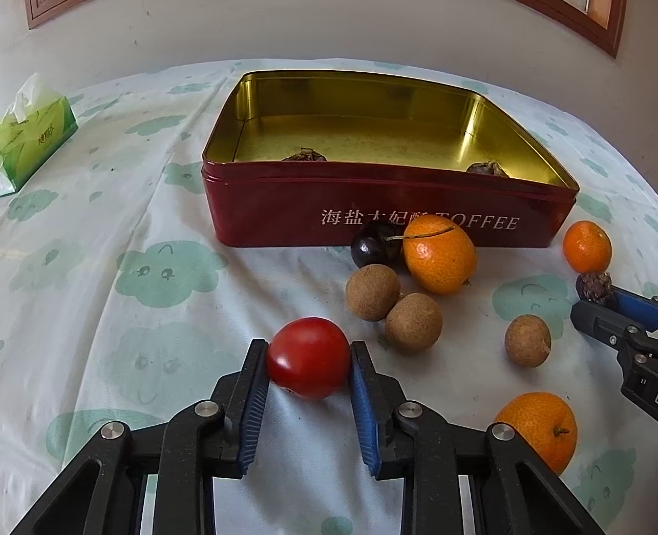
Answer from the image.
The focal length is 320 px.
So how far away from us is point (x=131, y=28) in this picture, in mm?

Roughly 436 mm from the viewpoint.

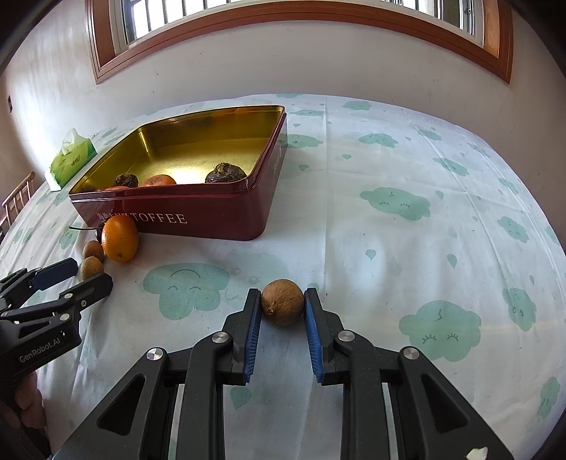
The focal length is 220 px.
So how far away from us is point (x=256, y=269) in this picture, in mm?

Roughly 146 mm from the viewpoint.

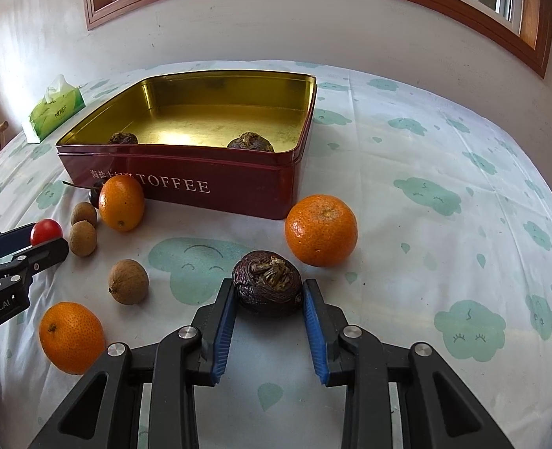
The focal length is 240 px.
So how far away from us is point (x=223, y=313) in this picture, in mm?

Roughly 88 mm from the viewpoint.

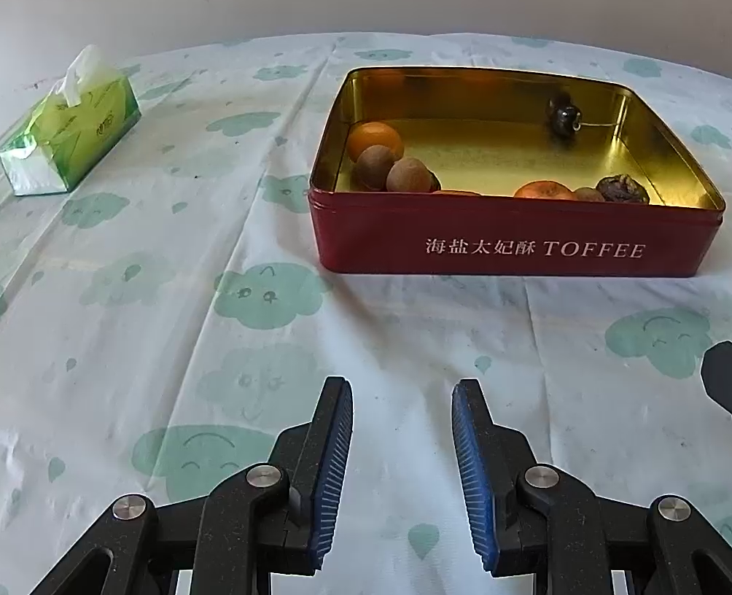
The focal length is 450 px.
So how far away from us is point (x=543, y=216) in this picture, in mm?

Roughly 202 mm from the viewpoint.

